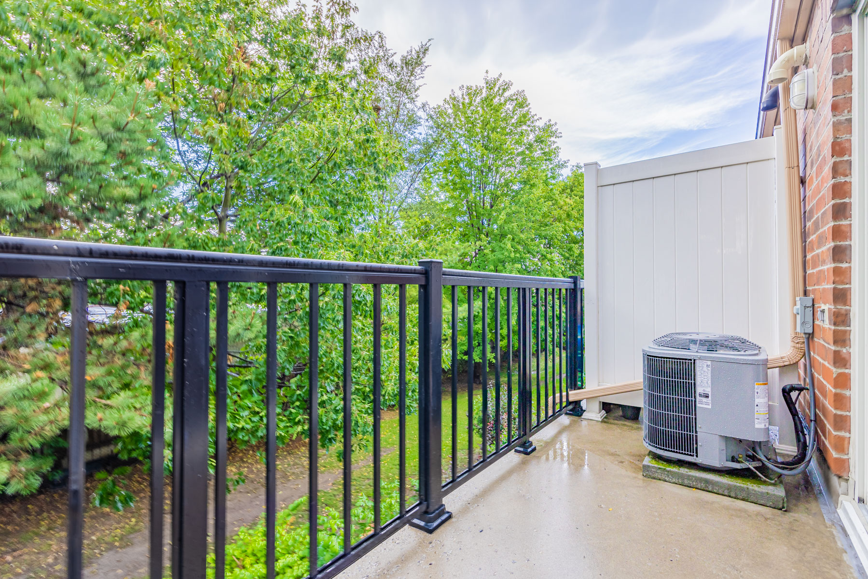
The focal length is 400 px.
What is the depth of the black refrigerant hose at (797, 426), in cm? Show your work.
Edges: (798, 383), (789, 469)
Actual span ≈ 38.8 cm
Span in the image = √((798 - 789)² + (469 - 383)²) = 86 px
Depth = focal length · actual span / span in the image = 400 · 38.8 / 86 = 180.5 cm
